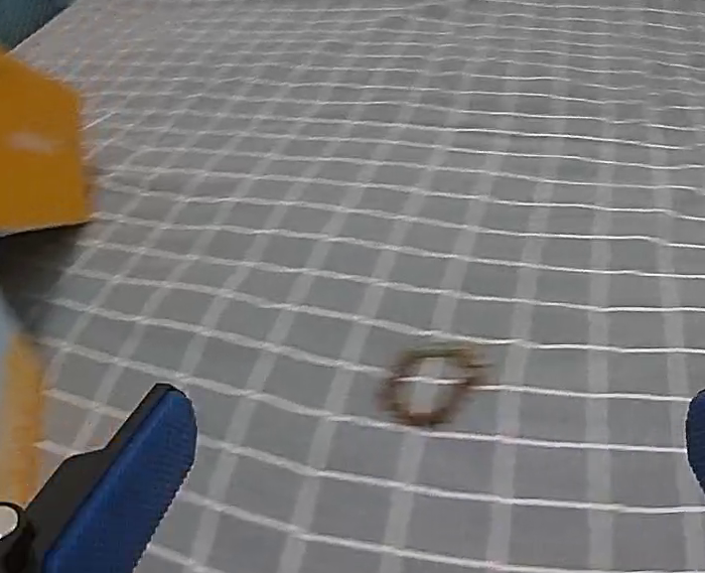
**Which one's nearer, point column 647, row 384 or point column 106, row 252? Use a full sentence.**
Point column 647, row 384 and point column 106, row 252 differ in depth, and the closer of them is point column 647, row 384.

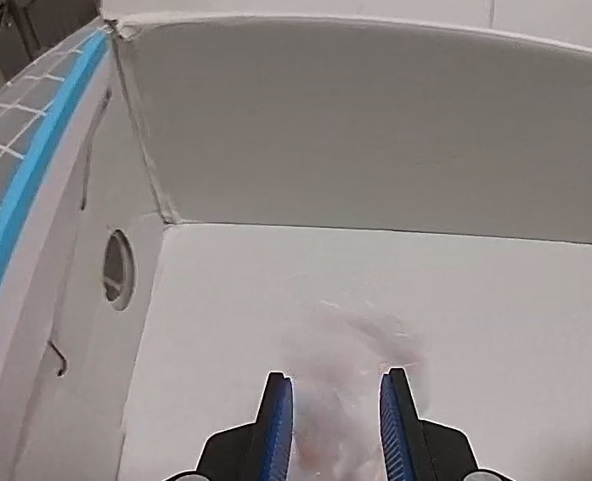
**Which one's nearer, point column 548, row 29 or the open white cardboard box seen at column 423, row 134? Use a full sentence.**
Point column 548, row 29 and the open white cardboard box seen at column 423, row 134 differ in depth, and the closer of them is the open white cardboard box seen at column 423, row 134.

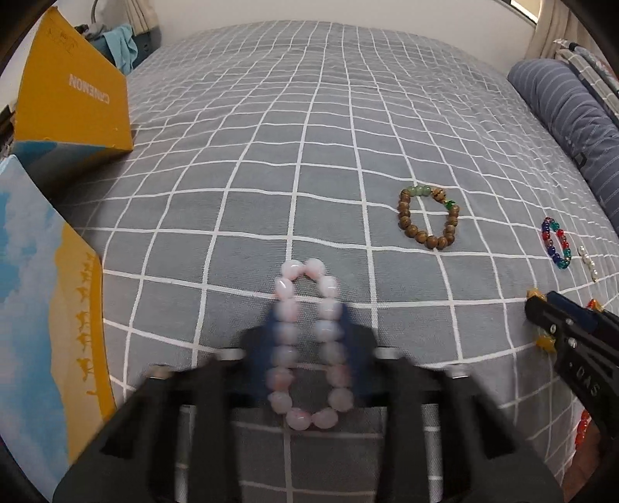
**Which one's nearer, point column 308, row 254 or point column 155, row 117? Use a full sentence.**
Point column 308, row 254 and point column 155, row 117 differ in depth, and the closer of them is point column 308, row 254.

